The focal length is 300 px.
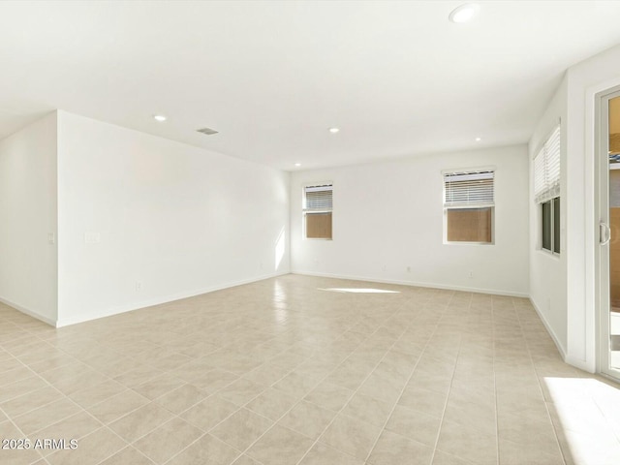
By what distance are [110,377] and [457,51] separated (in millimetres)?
3863

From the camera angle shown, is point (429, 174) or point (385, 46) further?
point (429, 174)

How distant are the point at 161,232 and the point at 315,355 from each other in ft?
11.0

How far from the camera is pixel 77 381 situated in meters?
2.38

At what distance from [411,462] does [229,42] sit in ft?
9.71

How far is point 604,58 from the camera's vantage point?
8.03 feet

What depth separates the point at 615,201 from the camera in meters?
2.42

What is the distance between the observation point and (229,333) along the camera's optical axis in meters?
3.44

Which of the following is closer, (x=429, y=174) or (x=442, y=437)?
(x=442, y=437)

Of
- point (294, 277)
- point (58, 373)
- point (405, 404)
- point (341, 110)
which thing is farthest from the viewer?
point (294, 277)

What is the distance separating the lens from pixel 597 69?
2494 millimetres

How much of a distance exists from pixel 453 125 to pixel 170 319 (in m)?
4.71

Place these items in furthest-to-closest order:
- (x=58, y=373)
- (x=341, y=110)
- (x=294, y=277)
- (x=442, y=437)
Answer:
(x=294, y=277)
(x=341, y=110)
(x=58, y=373)
(x=442, y=437)

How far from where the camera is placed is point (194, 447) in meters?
1.66

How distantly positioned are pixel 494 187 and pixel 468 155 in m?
0.75

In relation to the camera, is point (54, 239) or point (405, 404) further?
point (54, 239)

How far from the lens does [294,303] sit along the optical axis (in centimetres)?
479

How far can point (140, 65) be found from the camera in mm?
2619

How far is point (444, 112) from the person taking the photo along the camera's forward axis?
3.78 metres

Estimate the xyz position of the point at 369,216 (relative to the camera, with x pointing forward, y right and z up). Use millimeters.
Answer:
(6664, 1317, 353)

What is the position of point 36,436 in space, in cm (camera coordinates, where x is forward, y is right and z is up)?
(176, -160, -119)

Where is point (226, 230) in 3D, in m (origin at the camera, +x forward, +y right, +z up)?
(6.03, -1.68, 0.05)

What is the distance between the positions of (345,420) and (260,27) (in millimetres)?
2701
